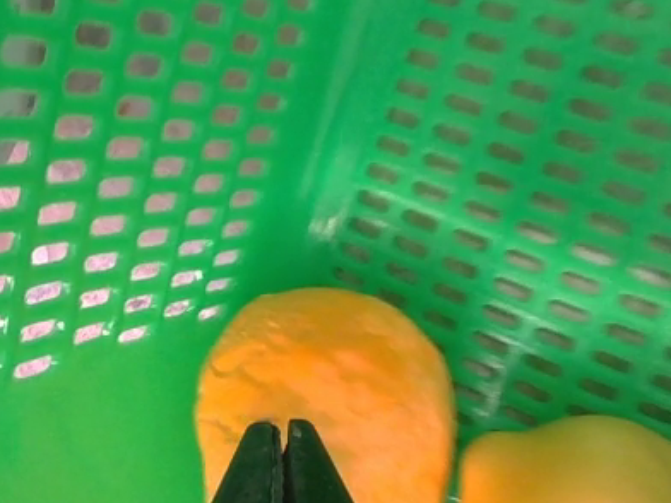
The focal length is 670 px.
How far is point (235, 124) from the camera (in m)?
0.138
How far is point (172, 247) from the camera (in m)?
0.137
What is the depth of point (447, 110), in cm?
14.5
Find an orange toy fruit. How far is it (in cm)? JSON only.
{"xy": [334, 358], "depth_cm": 12.6}
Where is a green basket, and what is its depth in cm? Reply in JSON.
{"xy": [166, 62], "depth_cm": 11.7}
